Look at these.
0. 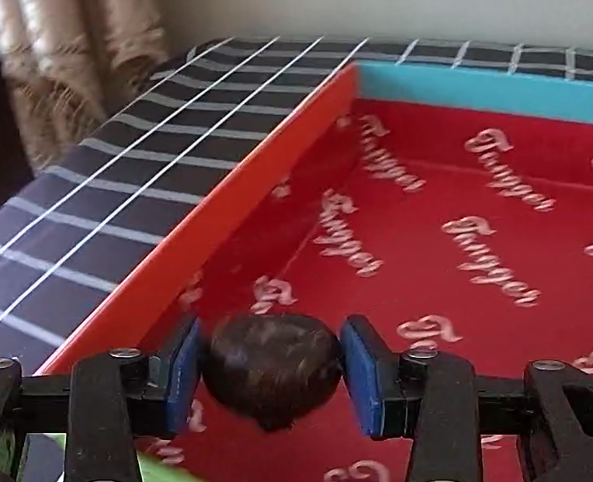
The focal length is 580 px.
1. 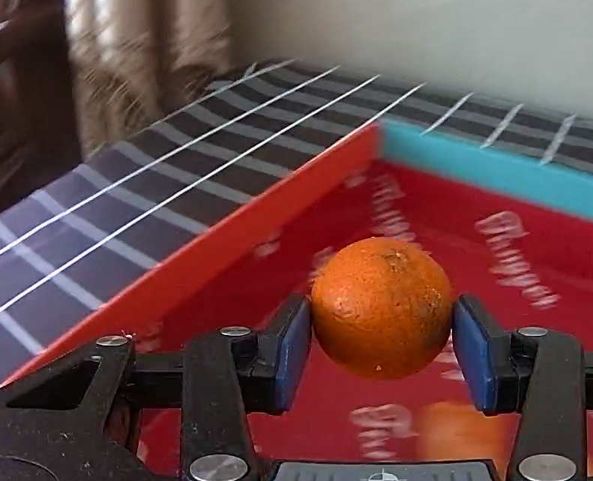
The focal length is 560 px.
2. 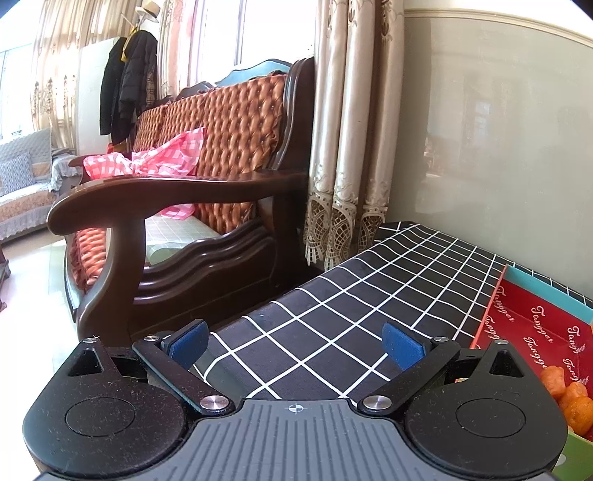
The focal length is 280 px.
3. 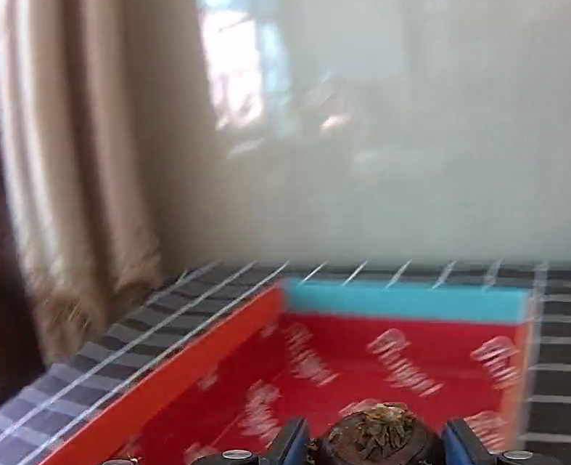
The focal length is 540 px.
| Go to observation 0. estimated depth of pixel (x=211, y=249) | 20.2 centimetres |
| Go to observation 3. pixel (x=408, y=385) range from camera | 30.8 centimetres |
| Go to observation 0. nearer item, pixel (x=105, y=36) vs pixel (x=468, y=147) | pixel (x=468, y=147) |
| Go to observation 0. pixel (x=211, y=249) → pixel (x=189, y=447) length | 6.9 centimetres |
